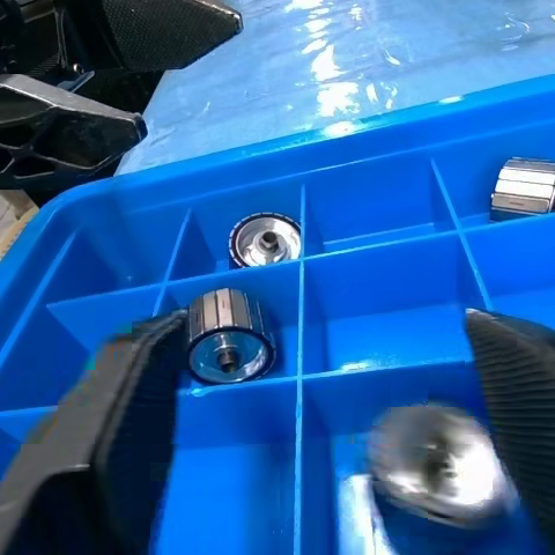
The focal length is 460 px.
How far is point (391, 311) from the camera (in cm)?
16.7
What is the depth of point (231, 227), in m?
0.194
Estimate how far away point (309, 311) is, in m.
0.151
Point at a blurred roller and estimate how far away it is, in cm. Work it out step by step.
Location: (435, 470)
Endpoints: (424, 517), (460, 409)
Apparent size = sqrt((460 - 424)^2 + (517 - 409)^2) = 114 px
Actual size ≈ 2.7 cm
Depth = focal length * actual size / apparent size = 460 * 2.7 / 114 = 10.9 cm
